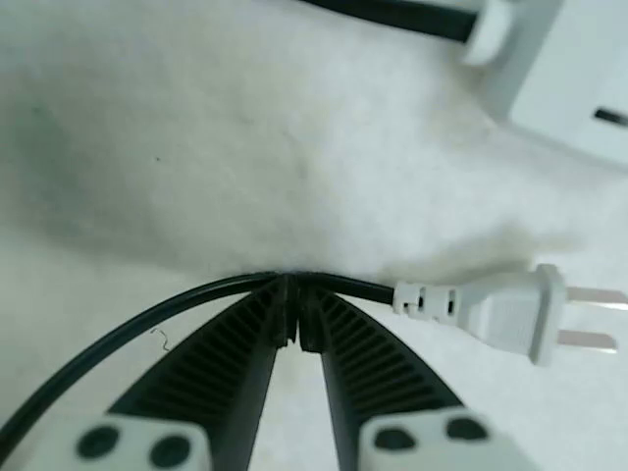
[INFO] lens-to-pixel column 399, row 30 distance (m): 0.11
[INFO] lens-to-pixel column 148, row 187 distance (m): 0.13
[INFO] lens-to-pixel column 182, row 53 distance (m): 0.11
